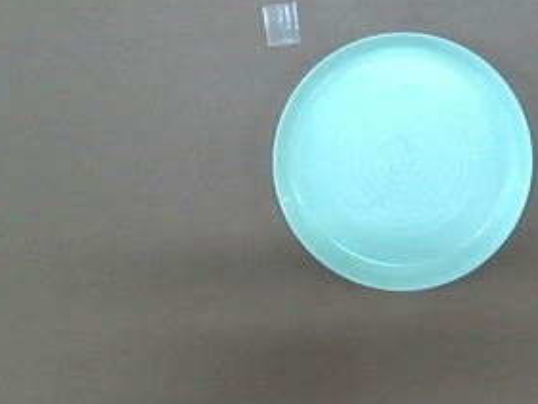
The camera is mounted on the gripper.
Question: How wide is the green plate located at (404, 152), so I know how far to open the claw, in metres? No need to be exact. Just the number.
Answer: 0.18

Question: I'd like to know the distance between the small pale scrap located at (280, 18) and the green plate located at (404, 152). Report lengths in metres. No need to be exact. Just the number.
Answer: 0.13

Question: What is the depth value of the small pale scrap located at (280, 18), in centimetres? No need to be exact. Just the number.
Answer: 54

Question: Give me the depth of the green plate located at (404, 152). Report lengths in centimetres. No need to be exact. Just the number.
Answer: 54

